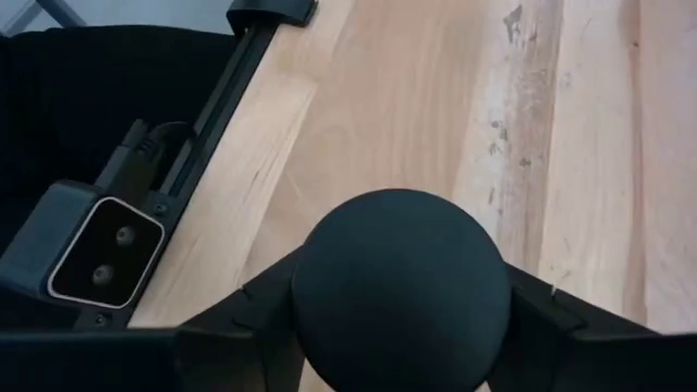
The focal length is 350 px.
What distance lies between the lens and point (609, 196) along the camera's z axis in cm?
17.4

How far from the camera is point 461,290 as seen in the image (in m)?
0.068

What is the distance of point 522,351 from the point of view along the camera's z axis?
70 millimetres

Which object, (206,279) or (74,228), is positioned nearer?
(74,228)

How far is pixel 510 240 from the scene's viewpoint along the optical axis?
6.68 inches

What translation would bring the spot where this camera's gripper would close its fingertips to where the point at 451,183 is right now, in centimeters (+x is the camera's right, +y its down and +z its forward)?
(4.2, -2.6, 7.4)

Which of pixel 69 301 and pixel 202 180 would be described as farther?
pixel 202 180

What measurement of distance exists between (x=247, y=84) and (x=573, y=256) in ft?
0.662

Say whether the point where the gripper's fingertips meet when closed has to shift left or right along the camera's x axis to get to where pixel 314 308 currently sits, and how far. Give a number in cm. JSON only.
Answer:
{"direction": "left", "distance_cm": 1.7}

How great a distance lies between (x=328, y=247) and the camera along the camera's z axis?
0.073 meters

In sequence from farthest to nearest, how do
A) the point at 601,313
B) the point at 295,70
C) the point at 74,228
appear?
the point at 295,70
the point at 74,228
the point at 601,313

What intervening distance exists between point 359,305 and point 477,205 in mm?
127

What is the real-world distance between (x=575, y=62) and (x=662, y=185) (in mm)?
84

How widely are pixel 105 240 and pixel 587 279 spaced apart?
21.0cm

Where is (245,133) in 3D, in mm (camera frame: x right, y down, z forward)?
(-60, -37, 204)

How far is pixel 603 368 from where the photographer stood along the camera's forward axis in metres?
0.050

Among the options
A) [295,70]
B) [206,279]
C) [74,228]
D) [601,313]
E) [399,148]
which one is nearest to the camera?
[601,313]

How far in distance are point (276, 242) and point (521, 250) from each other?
0.389 feet

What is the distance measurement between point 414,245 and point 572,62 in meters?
0.203

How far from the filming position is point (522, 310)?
7.0 centimetres

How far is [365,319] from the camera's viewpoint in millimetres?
67

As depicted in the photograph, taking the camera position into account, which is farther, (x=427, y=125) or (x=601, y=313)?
(x=427, y=125)

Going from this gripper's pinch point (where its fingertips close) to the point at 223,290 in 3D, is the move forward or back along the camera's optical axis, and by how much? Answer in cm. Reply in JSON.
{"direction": "forward", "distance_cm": 6.0}

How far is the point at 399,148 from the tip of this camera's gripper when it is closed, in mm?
97

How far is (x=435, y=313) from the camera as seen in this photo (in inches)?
2.62

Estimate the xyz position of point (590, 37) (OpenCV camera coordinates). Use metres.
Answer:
(0.148, -0.098, 0.215)

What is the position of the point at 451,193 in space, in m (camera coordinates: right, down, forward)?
(0.052, -0.002, 0.181)
